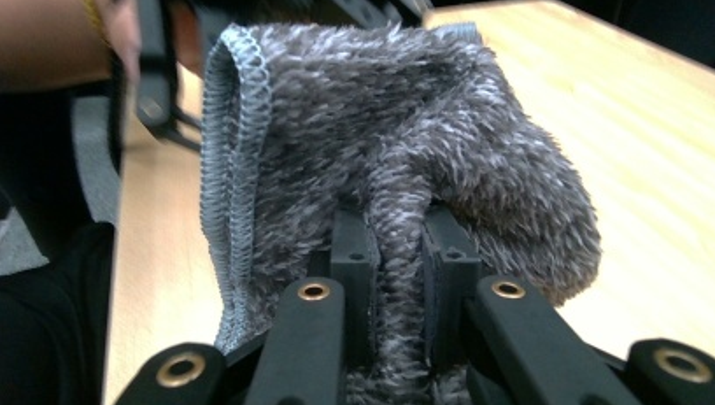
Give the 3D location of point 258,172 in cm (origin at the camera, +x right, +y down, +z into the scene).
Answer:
(-2.2, -0.7, 8.6)

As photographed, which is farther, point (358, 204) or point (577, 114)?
point (577, 114)

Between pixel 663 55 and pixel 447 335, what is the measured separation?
544 millimetres

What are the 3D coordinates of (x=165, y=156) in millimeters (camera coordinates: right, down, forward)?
(-150, -36, 296)

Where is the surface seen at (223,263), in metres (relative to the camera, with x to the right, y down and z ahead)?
(-0.034, 0.016, 0.097)

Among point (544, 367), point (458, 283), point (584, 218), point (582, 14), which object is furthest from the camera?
point (582, 14)

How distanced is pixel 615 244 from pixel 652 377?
22.9cm

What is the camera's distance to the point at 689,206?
0.270 m

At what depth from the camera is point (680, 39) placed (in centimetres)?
113.6

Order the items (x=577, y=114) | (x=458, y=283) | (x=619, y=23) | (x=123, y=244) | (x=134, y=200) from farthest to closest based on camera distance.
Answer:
1. (x=619, y=23)
2. (x=577, y=114)
3. (x=134, y=200)
4. (x=123, y=244)
5. (x=458, y=283)

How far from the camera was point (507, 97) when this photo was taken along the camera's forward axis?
0.093 meters

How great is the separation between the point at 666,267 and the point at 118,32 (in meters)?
0.314

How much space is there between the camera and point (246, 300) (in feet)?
0.316

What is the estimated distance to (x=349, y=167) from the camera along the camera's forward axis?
0.091m

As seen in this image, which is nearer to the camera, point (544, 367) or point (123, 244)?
point (544, 367)

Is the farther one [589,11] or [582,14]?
[589,11]

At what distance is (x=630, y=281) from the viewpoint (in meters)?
0.225

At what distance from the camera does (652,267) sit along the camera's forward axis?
9.14 inches

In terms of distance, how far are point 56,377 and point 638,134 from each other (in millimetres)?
477

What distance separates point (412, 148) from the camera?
0.089m

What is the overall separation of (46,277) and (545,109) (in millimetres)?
451

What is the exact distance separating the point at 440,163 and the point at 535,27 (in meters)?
0.519

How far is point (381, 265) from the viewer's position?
0.280ft
